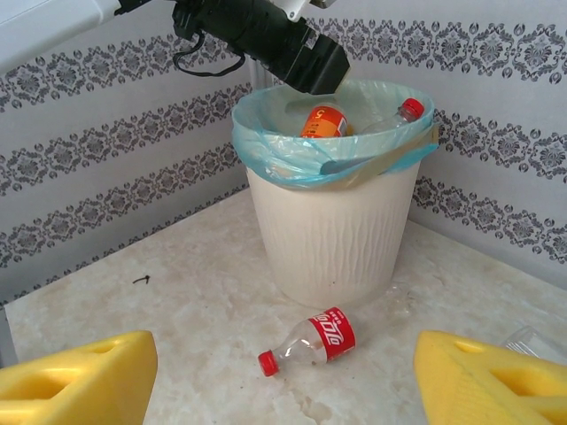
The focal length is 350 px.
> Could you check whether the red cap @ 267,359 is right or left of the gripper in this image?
Left.
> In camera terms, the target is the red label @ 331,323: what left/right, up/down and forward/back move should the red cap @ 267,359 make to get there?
8.5 centimeters to the right, 4.0 centimeters up and 1.8 centimeters forward.
